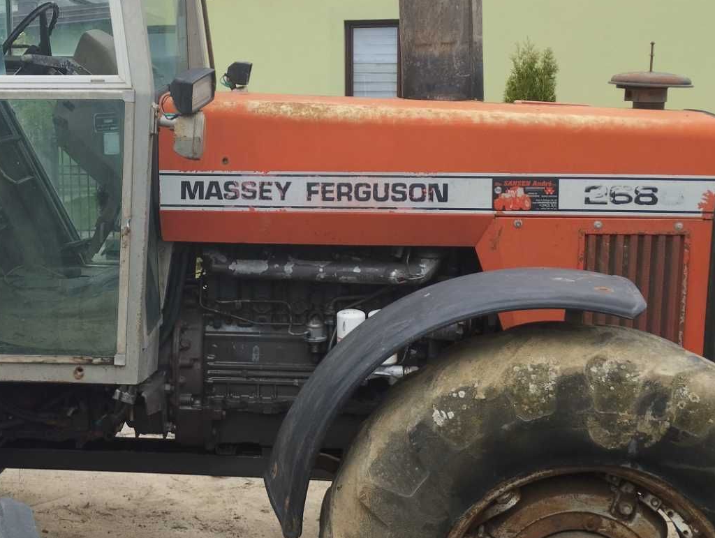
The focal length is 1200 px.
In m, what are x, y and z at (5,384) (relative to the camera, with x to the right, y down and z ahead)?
(-1.01, 0.33, 3.40)

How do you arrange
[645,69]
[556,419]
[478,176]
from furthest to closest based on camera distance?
[645,69] → [478,176] → [556,419]

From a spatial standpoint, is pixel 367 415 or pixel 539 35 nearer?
pixel 367 415

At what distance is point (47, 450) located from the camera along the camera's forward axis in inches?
143

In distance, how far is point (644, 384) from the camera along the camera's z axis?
2.74m

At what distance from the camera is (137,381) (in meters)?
3.20

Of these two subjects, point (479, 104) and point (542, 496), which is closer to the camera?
point (542, 496)

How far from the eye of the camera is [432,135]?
3.26m

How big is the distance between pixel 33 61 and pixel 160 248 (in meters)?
0.62

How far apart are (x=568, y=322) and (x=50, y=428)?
5.11 ft

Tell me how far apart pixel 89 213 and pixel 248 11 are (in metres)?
10.5

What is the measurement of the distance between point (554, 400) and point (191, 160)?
3.67ft

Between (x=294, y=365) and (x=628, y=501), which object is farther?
(x=294, y=365)

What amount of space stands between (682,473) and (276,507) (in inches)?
36.6

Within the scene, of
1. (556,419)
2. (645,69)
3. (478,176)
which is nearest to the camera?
(556,419)

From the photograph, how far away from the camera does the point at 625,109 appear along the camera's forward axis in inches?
137

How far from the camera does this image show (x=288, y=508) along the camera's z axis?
9.51 ft

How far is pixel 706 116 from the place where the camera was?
348cm

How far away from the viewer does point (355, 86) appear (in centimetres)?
1356

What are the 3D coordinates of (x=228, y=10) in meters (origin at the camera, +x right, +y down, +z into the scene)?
(-1.44, -2.89, 13.28)

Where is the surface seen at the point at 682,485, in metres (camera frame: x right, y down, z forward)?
(0.72, 0.48, 2.81)

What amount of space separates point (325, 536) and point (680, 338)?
122cm

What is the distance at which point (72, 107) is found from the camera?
3.03 m
